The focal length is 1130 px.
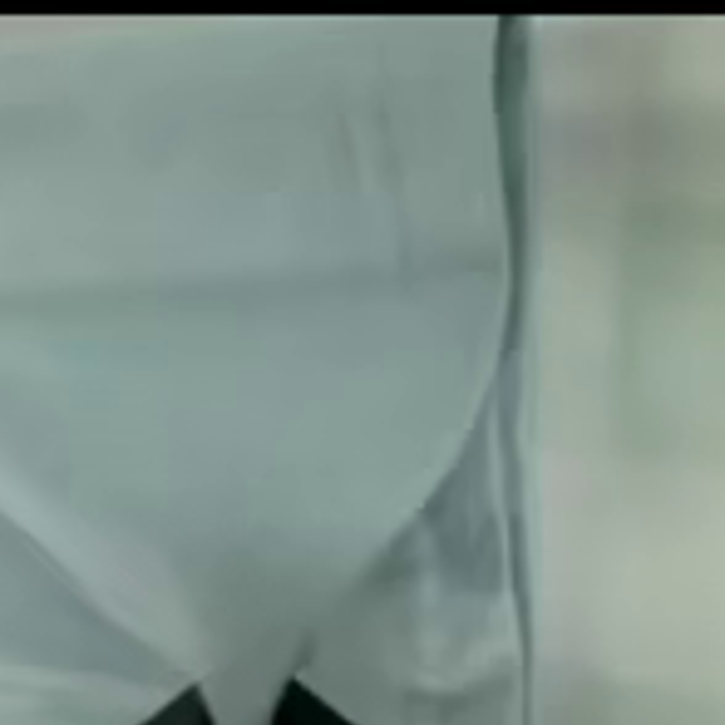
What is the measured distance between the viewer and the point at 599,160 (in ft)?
0.61

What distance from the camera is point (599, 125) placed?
186 millimetres

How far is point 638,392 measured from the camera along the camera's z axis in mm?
196

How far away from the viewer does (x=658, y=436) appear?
19.7 cm
